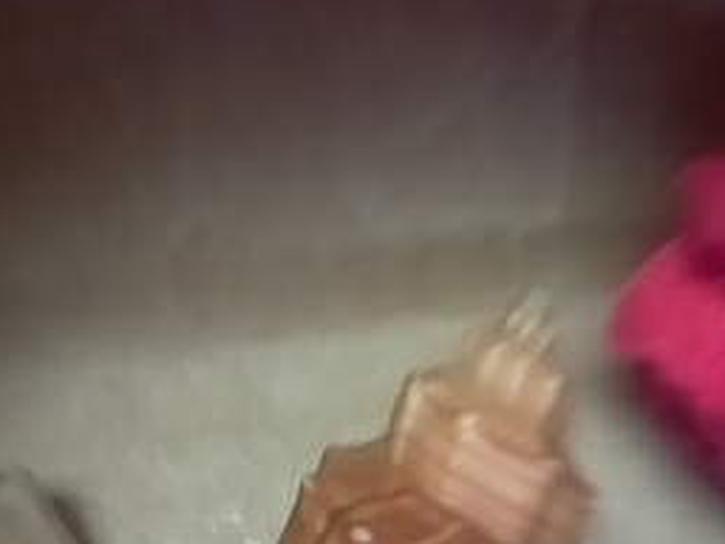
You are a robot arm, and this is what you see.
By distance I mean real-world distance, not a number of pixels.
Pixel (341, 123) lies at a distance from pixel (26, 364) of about 2 inches.
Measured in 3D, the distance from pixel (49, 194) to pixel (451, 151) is 2 inches.
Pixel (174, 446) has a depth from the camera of 5 inches.
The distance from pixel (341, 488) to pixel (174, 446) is 1 inch.
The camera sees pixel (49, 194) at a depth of 5 inches.
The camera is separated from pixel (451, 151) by 5 inches.
